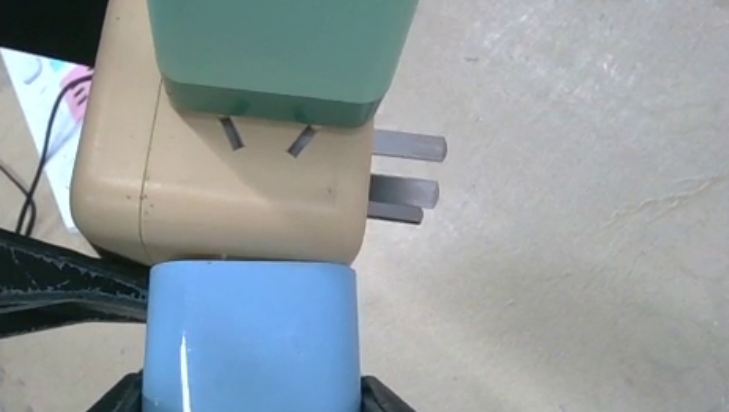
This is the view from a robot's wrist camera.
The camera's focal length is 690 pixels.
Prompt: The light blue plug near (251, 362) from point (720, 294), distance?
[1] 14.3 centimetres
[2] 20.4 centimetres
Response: 2

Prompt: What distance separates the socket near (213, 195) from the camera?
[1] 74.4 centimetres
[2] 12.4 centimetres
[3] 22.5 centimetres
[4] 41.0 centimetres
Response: 2

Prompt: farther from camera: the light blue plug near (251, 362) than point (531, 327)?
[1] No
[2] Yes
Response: 1

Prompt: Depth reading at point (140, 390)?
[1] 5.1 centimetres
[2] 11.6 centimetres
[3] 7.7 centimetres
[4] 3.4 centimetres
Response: 2

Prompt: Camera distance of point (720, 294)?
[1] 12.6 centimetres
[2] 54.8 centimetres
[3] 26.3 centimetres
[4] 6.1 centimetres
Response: 3

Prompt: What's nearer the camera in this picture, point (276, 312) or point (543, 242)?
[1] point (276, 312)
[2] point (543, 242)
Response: 1

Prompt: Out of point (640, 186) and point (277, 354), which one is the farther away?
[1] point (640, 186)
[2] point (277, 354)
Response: 1

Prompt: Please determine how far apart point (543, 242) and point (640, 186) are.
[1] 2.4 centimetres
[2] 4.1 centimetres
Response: 2

